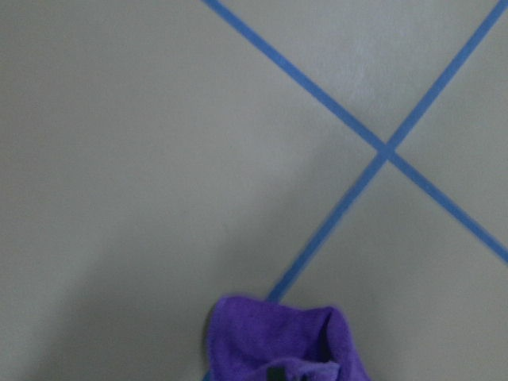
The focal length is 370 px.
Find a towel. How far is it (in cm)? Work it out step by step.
Position in the image: (259, 340)
Edges: (207, 338), (352, 338)
Size in the image = 352 - 207 = 145 px
True size ≈ 10.9 cm
Distance from the camera = focal length * true size / size in the image = 370 * 10.9 / 145 = 27.8 cm
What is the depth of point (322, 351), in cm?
27.8
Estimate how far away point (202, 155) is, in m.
0.295
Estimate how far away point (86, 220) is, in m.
0.277
